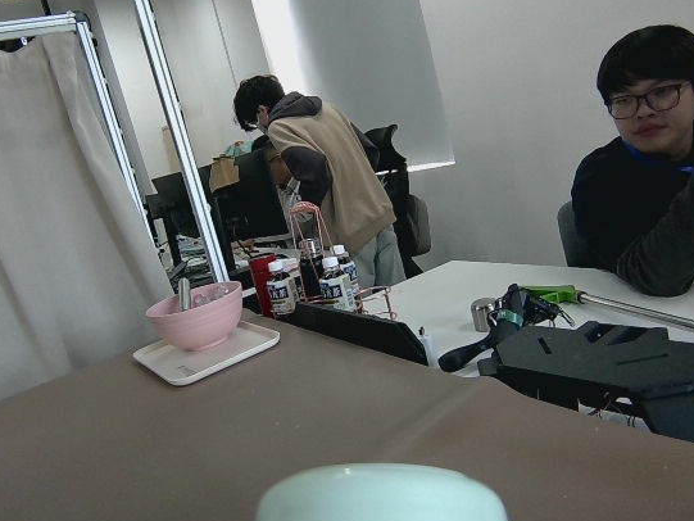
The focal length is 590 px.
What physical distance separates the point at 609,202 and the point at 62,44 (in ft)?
5.180

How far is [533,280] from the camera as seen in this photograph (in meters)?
1.433

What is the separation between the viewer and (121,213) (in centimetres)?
180.9

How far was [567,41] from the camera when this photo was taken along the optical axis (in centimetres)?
257.5

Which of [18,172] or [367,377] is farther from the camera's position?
[18,172]

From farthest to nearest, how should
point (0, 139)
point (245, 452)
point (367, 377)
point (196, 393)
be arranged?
point (0, 139), point (196, 393), point (367, 377), point (245, 452)

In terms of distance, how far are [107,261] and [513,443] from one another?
1.550 metres

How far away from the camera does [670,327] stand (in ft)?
3.096

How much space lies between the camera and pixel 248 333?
120.6 centimetres

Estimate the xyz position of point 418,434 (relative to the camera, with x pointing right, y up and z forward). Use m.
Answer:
(0.079, -0.192, 0.664)

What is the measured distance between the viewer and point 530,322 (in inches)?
39.75

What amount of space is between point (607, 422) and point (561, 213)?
1056 millimetres

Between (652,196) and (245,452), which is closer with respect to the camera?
(245,452)

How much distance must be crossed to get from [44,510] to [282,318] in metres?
0.643

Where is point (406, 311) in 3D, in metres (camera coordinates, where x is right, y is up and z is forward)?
(0.142, -0.122, 1.443)

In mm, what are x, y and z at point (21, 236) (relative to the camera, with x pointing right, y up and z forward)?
(-956, 70, 1704)

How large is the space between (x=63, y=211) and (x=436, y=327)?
1.204 m

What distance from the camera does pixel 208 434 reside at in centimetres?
79.6

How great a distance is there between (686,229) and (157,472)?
36.49 inches

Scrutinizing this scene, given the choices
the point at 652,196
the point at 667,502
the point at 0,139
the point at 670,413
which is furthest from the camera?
the point at 0,139

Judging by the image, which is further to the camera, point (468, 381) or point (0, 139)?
point (0, 139)

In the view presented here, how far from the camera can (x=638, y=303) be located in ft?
3.710

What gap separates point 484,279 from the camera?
1531 millimetres
